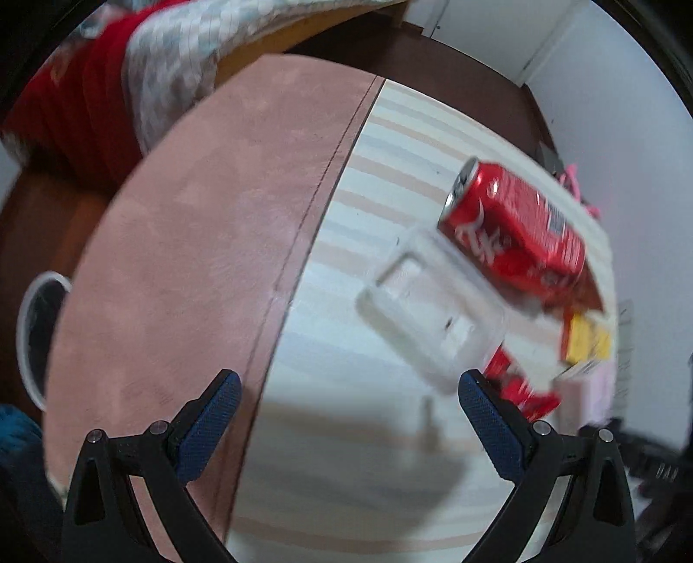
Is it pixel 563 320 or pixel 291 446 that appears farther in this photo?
pixel 563 320

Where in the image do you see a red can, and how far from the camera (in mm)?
[516, 234], 139 mm

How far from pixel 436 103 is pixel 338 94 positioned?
0.378ft

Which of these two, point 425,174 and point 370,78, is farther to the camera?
point 370,78

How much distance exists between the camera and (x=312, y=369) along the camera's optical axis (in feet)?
0.467

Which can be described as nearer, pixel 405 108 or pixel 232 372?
pixel 232 372

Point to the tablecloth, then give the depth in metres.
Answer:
(347,338), 0.151 metres

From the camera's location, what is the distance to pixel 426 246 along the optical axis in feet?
0.583

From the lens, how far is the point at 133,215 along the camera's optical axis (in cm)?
14.0

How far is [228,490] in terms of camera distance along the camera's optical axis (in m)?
0.112

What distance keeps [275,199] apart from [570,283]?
21.7 centimetres

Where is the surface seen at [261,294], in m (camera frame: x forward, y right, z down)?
(0.147, -0.051, 0.000)

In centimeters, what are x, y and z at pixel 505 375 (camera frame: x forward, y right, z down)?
(14.5, 10.1, 5.2)

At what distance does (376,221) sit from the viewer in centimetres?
17.4

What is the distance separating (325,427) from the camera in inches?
5.32

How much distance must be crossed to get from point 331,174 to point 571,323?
24.8 centimetres

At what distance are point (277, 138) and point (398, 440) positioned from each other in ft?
0.754

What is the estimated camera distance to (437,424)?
14.7cm

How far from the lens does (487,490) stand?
0.140 meters
